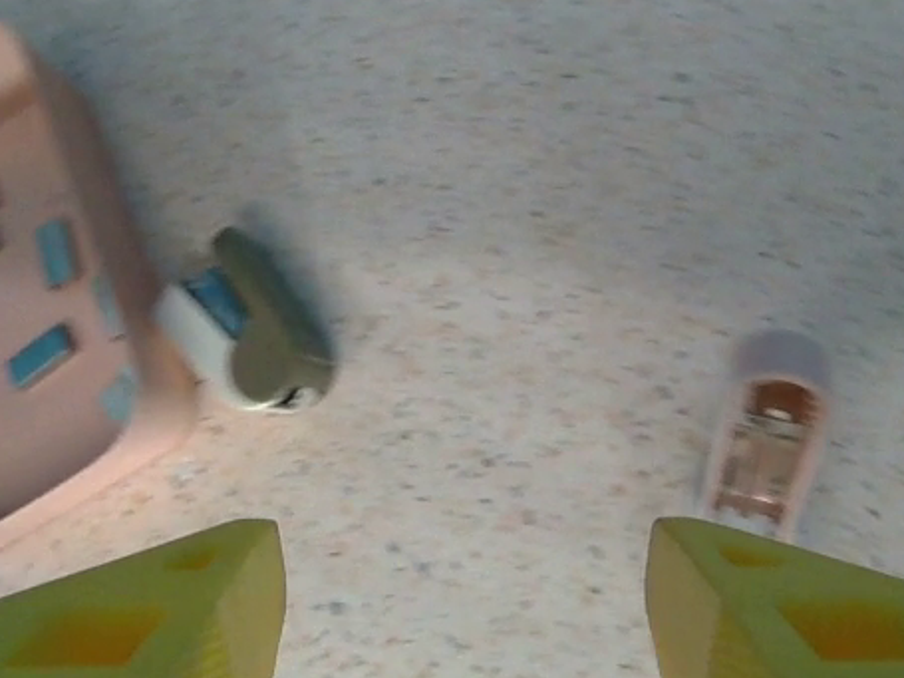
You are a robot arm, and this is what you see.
With respect to the gripper tips, the lateral displacement of the tray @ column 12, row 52 is 0.176 metres to the left.
To reach the staples, the hand has to go left.
The staples lie ahead of the gripper tips, along the gripper axis, by 0.178 metres.
The up/down offset of the tray from the tool axis, in the end effector's frame, is 0.014 metres up.
